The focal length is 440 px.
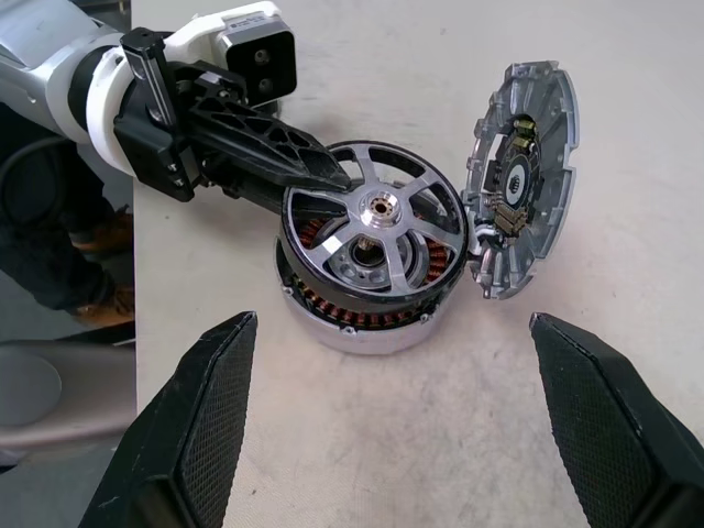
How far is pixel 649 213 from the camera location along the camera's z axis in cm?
24.6

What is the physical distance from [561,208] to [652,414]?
7.9 cm

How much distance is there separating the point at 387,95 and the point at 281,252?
17.9cm

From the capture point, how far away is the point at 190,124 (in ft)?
0.576

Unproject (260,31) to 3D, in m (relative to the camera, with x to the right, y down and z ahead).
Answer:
(-0.042, -0.112, 0.207)

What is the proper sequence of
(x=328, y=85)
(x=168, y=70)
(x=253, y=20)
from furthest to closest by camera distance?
(x=328, y=85), (x=253, y=20), (x=168, y=70)

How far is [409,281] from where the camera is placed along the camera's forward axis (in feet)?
0.565

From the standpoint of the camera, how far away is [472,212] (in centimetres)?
19.9

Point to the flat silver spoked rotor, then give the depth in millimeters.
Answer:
[380,227], 171 millimeters

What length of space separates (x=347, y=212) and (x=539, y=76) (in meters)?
0.085

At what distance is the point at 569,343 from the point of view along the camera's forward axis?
0.284 feet

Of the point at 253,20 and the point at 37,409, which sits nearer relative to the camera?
the point at 253,20

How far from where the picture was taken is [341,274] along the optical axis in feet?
0.546

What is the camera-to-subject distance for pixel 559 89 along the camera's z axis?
13.8cm

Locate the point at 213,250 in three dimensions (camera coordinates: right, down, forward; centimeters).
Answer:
(-7.2, -0.7, 23.3)

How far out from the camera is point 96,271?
0.931m

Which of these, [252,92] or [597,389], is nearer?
[597,389]

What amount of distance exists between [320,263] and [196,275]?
0.091 m

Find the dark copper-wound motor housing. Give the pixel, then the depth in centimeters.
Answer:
[363, 305], 16.6 centimeters
